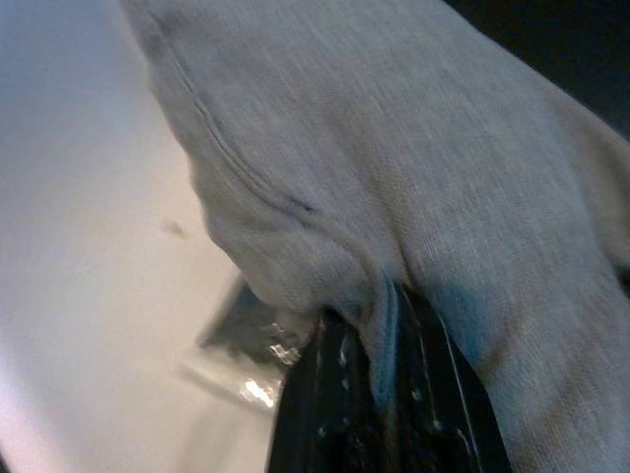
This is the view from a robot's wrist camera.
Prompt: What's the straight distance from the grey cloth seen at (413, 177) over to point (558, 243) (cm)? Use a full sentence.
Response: The distance from the grey cloth seen at (413, 177) to point (558, 243) is 4.3 centimetres.

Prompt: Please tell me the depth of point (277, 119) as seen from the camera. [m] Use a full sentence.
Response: From the viewpoint of this photo, point (277, 119) is 0.112 metres away.

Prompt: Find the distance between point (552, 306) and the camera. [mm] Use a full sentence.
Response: Relative to the camera, point (552, 306) sits at a depth of 97 millimetres.

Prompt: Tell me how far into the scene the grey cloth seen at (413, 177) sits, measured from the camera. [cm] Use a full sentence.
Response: The estimated depth of the grey cloth seen at (413, 177) from the camera is 10.1 centimetres.

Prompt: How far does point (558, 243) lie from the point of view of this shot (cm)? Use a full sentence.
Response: In this image, the depth of point (558, 243) is roughly 10.5 centimetres.

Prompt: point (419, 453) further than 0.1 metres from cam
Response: No

